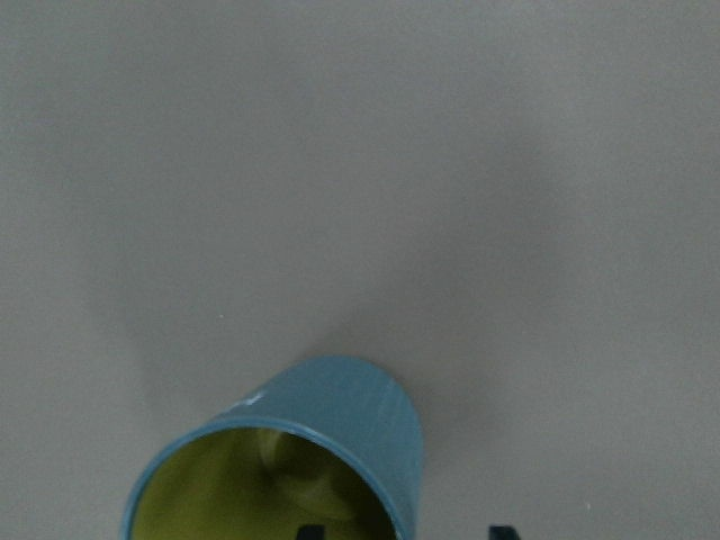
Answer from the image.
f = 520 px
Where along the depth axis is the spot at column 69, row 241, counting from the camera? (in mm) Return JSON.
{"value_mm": 247}
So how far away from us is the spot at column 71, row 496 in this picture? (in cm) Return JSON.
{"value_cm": 25}
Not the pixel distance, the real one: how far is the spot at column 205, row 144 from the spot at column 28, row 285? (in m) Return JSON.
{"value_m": 0.11}
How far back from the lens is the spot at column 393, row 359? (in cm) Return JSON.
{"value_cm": 22}
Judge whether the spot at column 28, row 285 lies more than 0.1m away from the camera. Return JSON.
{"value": true}
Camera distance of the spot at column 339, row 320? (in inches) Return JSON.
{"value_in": 9}
